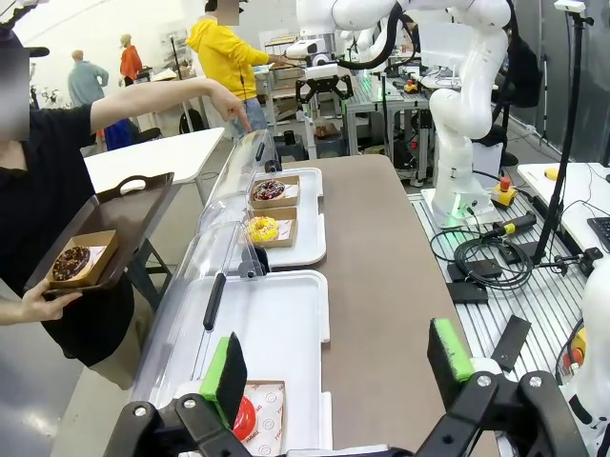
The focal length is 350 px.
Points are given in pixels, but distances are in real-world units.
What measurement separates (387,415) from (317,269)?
35.8cm

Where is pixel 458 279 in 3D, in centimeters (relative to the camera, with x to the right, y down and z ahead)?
(40.8, 12.1, 84.3)

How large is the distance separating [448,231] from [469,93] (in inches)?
16.86

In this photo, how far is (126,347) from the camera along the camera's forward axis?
2.736 ft

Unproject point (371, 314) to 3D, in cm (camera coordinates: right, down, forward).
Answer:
(12.6, 15.3, 62.8)

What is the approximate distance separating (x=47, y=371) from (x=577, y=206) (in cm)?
274.4

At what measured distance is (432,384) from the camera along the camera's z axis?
0.495 meters

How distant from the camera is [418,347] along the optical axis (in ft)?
1.827

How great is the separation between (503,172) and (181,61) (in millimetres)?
4220

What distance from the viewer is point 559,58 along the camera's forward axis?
8.212ft

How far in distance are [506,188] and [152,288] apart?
183.6 cm

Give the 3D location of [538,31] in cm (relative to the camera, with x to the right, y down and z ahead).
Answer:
(259.5, -223.7, 271.4)

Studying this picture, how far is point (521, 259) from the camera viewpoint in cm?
84.1

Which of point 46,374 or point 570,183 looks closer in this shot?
point 570,183

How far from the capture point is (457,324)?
0.584 meters

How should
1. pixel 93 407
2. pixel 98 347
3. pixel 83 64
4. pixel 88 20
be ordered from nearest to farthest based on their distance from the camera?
pixel 98 347
pixel 93 407
pixel 83 64
pixel 88 20

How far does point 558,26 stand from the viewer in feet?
7.735

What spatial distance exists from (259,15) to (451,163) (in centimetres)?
359.1

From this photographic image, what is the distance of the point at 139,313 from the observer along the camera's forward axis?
0.923 meters

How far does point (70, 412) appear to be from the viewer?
133.3 centimetres

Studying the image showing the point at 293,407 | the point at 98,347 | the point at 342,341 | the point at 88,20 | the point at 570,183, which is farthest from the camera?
the point at 88,20

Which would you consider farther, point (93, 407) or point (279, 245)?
point (93, 407)
